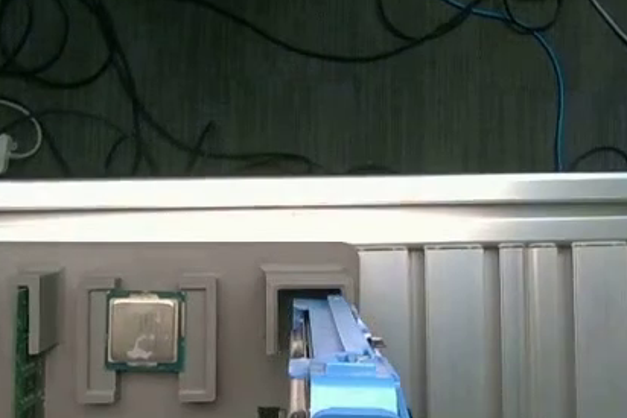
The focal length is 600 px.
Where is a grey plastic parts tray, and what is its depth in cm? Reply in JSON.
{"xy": [229, 269], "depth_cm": 29.6}
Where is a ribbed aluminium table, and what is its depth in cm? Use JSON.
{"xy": [577, 347], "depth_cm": 31.4}
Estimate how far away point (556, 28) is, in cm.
117.1
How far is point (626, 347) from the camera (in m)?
0.32
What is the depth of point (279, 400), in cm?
29.4
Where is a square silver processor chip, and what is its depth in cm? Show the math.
Position in the image: (146, 332)
Edge pixels: (143, 294), (143, 367)
Size in pixels = 367 - 294 = 73 px
Real size ≈ 3.4 cm
Distance = focal length × real size / size in pixels = 600 × 3.4 / 73 = 27.9 cm
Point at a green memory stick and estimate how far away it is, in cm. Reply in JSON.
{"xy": [23, 392], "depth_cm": 27.0}
